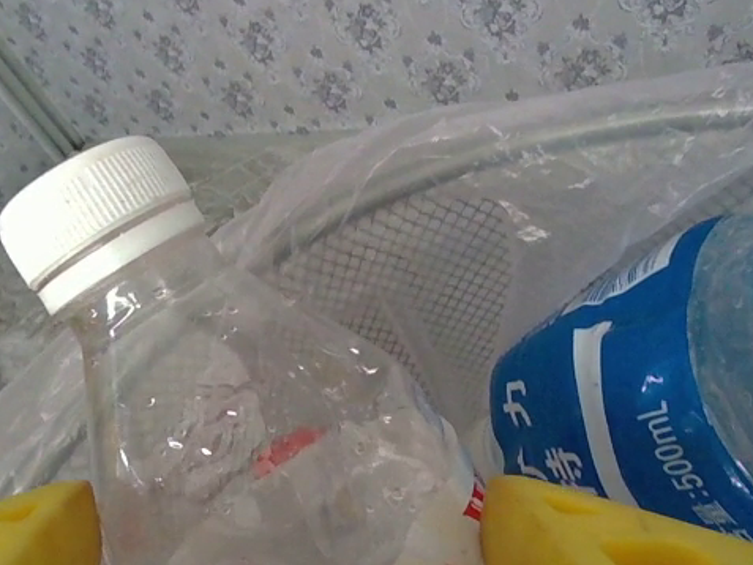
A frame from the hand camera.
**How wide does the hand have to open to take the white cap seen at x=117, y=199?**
1.8cm.

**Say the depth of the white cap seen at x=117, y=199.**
9.3cm.

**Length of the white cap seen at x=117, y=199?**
3.0cm.

